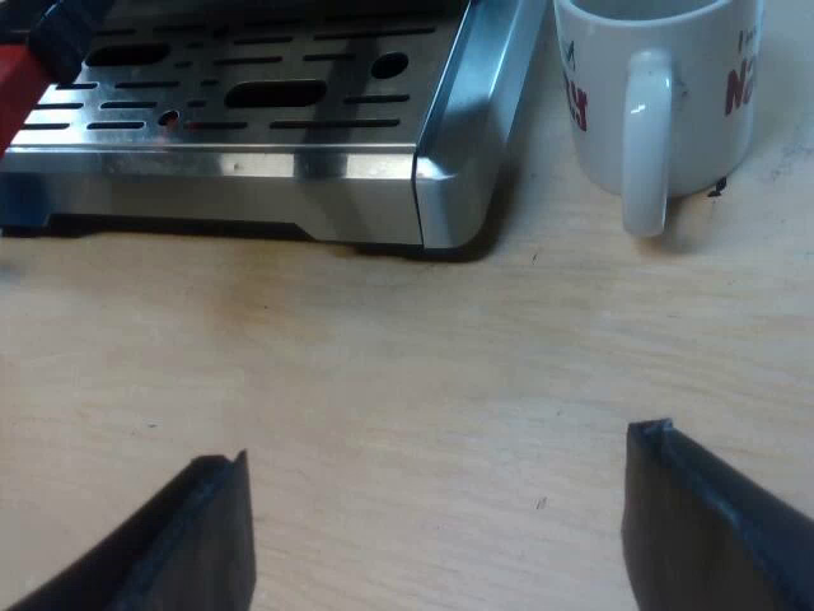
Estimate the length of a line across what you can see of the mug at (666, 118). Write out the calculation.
Physical span ≈ 7.7 cm
Opposite edges: (571, 118), (753, 118)
Span in the image = 753 - 571 = 182 px
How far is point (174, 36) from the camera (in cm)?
43.8
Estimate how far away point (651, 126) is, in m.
0.280
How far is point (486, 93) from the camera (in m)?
0.351
